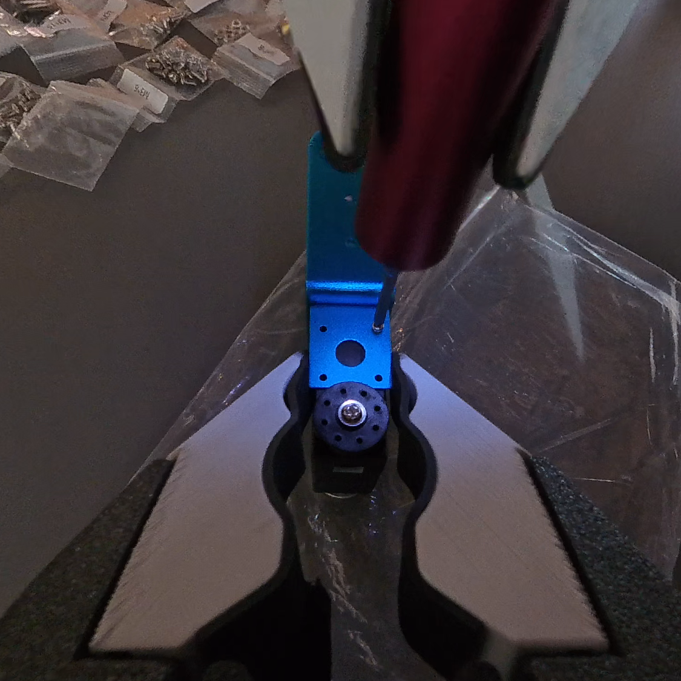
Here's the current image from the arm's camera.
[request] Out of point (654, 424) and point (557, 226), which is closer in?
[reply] Point (654, 424).
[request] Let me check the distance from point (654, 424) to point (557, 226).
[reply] 4.0 in.
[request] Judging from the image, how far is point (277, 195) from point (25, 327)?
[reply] 4.6 in.
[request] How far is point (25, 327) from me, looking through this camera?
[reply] 7.4 in.
